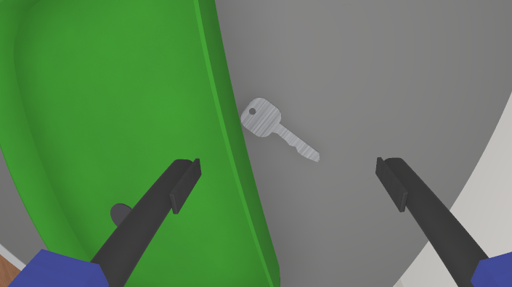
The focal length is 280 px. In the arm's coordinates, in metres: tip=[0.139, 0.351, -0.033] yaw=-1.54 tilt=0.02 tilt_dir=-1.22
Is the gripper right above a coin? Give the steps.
Coin: pixel (119, 212)
Going straight down, the gripper lands at: (286, 143)
Gap right in the picture ≈ -0.127 m
Gap up in the picture ≈ -0.052 m
Picture right, in the arm's axes = (cos(yaw), sin(yaw)) = (cos(-1.54), sin(-1.54)) = (0.031, -1.000)
Picture up, in the arm's axes = (-sin(yaw), cos(yaw)) = (1.000, 0.031)
Move = gap right · picture right + gap up · picture up = -0.127 · (0.031, -1.000) + (-0.052) · (1.000, 0.031) = (-0.056, 0.125) m
New position = tip + move = (0.139, 0.351) + (-0.056, 0.125) = (0.083, 0.476) m
Length of the move = √((-0.056)² + 0.125²) = 0.137 m
Lined up (within 0.02 m)? 0.137 ≥ 0.02, so no
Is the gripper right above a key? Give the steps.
Key: pixel (271, 123)
Going straight down, the gripper lands at: (286, 143)
Gap right in the picture ≈ -0.010 m
Gap up in the picture ≈ 0.013 m
Picture right, in the arm's axes = (cos(yaw), sin(yaw)) = (cos(-1.54), sin(-1.54)) = (0.031, -1.000)
Picture up, in the arm's axes = (-sin(yaw), cos(yaw)) = (1.000, 0.031)
Move = gap right · picture right + gap up · picture up = -0.010 · (0.031, -1.000) + 0.013 · (1.000, 0.031) = (0.013, 0.010) m
New position = tip + move = (0.139, 0.351) + (0.013, 0.010) = (0.152, 0.361) m
Length of the move = √(0.013² + 0.010²) = 0.016 m
Lined up (within 0.02 m)? 0.016 < 0.02, so yes
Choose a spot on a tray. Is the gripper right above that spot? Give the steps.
Tray: pixel (122, 119)
Going straight down, the gripper lands at: (286, 143)
Gap right in the picture ≈ -0.106 m
Gap up in the picture ≈ 0.018 m
Picture right, in the arm's axes = (cos(yaw), sin(yaw)) = (cos(-1.54), sin(-1.54)) = (0.031, -1.000)
Picture up, in the arm's axes = (-sin(yaw), cos(yaw)) = (1.000, 0.031)
Move = gap right · picture right + gap up · picture up = -0.106 · (0.031, -1.000) + 0.018 · (1.000, 0.031) = (0.015, 0.107) m
New position = tip + move = (0.139, 0.351) + (0.015, 0.107) = (0.154, 0.458) m
Length of the move = √(0.015² + 0.107²) = 0.108 m
Lined up (within 0.02 m)? 0.108 ≥ 0.02, so no
